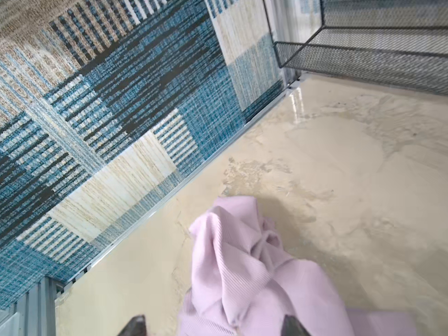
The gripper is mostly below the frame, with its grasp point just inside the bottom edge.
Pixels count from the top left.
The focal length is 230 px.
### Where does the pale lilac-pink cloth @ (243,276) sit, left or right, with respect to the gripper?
right

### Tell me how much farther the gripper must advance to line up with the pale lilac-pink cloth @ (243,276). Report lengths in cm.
9.8

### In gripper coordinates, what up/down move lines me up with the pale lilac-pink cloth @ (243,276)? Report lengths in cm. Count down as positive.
6.5

